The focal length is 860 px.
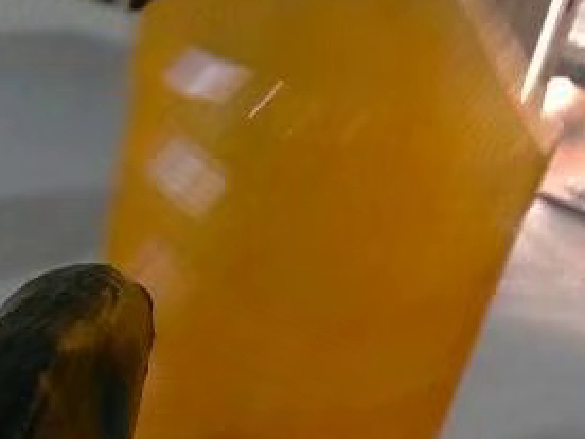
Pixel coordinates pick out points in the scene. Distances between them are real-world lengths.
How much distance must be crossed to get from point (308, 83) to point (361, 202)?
17 mm

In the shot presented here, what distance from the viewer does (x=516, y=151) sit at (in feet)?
0.384

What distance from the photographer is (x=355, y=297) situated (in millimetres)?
115

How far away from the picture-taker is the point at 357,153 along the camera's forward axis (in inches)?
4.30

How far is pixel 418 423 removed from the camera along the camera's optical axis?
0.435ft

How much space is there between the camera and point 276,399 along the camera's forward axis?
12.0 cm

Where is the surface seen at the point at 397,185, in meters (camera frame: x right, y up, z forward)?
(0.014, 0.004, 0.111)

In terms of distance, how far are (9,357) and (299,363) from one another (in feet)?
0.171

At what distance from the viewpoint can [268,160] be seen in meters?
0.109

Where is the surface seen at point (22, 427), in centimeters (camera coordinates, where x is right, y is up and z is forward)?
(-2.0, -1.6, 6.5)

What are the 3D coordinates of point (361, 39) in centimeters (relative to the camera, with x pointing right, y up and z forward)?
(0.9, 2.3, 10.9)

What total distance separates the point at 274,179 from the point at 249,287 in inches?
0.59

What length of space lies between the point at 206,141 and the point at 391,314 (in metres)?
0.034

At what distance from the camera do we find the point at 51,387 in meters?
0.070

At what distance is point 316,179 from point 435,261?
0.021 metres

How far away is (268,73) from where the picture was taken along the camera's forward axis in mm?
109

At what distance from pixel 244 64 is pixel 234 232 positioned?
21 mm

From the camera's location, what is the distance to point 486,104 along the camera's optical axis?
0.376 ft
